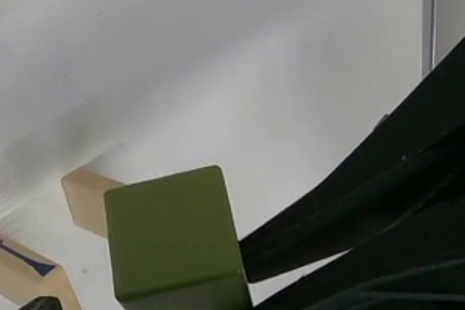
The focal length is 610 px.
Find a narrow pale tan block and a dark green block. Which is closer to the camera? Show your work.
Narrow pale tan block: at (19, 272), depth ≈ 25.7 cm
Dark green block: at (179, 279), depth ≈ 13.8 cm
Depths: 13.8 < 25.7
Closer to the camera: dark green block
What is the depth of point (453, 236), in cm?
13.9
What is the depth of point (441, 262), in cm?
14.0
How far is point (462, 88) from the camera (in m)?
0.140
